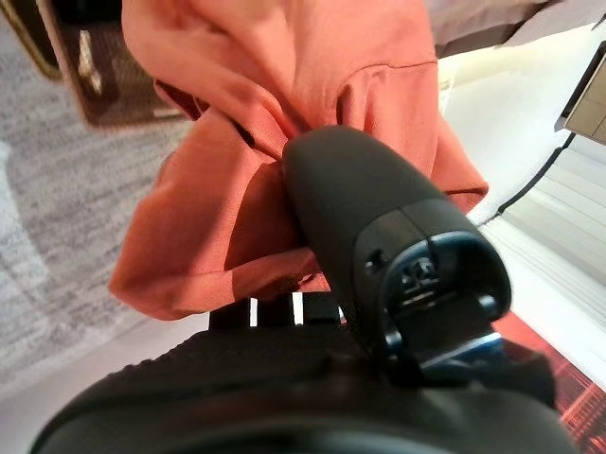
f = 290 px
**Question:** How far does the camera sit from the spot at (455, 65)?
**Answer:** 115.2 cm

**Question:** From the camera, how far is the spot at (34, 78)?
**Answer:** 52.4 cm

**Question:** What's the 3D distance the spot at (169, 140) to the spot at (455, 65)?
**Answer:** 111.6 cm

